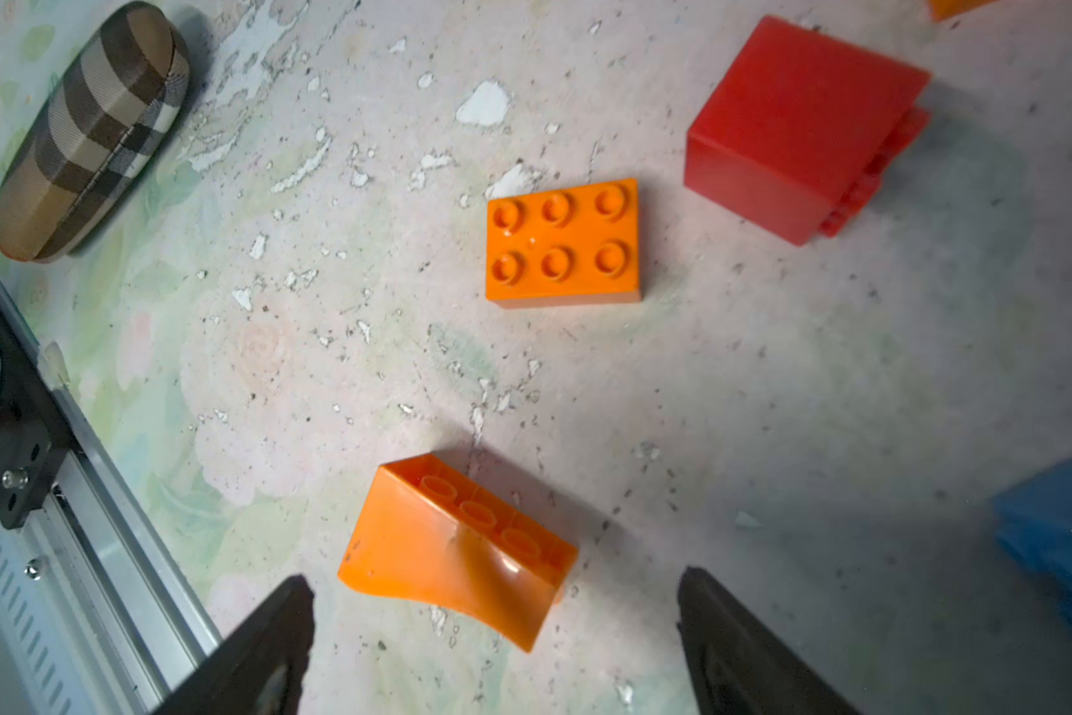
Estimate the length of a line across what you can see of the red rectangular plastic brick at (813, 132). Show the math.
True size ≈ 4.3 cm
Endpoints: (721, 83), (882, 170)
Size in pixels = √((882 − 721)² + (170 − 83)²) = 183 px
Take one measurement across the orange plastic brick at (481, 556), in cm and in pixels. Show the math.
True size ≈ 6.4 cm
Endpoints: (362, 509), (560, 588)
Size in pixels = √((560 − 362)² + (588 − 509)²) = 213 px
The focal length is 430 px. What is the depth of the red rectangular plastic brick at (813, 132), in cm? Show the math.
Distance = focal length × true size / size in pixels = 430 × 4.3 / 183 = 10.1 cm
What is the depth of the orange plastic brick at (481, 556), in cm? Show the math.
Distance = focal length × true size / size in pixels = 430 × 6.4 / 213 = 12.9 cm
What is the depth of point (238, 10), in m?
0.24
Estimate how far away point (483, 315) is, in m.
0.17
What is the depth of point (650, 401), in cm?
13.9
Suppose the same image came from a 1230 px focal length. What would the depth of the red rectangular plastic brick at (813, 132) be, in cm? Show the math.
Distance = focal length × true size / size in pixels = 1230 × 4.3 / 183 = 28.9 cm
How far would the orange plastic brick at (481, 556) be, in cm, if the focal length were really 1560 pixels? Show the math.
Distance = focal length × true size / size in pixels = 1560 × 6.4 / 213 = 46.9 cm
